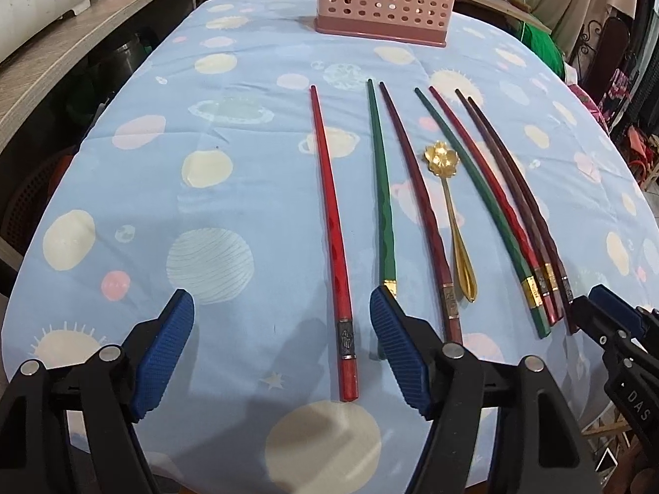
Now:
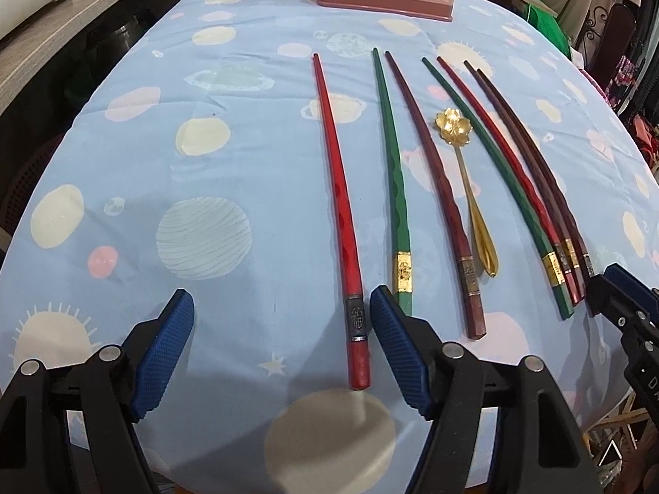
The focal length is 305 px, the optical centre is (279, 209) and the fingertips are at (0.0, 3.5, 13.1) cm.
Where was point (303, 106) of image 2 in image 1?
[301, 140]
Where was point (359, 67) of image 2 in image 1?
[354, 99]
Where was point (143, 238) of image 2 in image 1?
[153, 265]
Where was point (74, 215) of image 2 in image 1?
[86, 240]
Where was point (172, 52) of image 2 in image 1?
[175, 79]
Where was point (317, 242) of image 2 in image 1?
[312, 270]
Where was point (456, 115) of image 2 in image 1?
[444, 148]
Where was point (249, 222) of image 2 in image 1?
[251, 252]
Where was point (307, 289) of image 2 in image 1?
[303, 313]
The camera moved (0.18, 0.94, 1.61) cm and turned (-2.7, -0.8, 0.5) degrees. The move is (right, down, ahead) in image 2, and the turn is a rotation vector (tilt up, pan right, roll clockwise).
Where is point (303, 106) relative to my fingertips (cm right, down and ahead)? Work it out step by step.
Match in image 1: (301, 140)
Lens distortion: too large to triangulate
Depth ~ 19.6 cm
Right of the camera ~ 1.6 cm
Down from the camera ~ -6.9 cm
Offset = (right, down, depth) - fingertips = (1.6, -6.9, 19.6) - (0.0, 3.5, 13.1) = (1.6, -10.4, 6.5) cm
Between the fingers? no
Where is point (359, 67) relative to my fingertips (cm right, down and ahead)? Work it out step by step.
Match in image 1: (354, 99)
Lens distortion: too large to triangulate
Depth ~ 22.4 cm
Right of the camera ~ 6.5 cm
Down from the camera ~ -11.7 cm
Offset = (right, down, depth) - fingertips = (6.5, -11.7, 22.4) - (0.0, 3.5, 13.1) = (6.5, -15.2, 9.3) cm
Between the fingers? no
